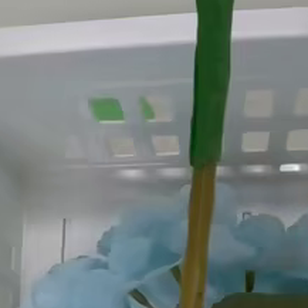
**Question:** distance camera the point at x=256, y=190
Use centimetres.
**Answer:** 33 cm.

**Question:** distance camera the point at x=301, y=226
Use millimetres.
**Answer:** 244 mm.

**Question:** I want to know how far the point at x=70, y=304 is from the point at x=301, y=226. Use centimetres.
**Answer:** 11 cm.

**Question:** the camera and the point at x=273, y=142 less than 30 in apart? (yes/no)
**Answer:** Yes.

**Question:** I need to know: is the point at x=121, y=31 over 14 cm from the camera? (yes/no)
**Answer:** Yes.

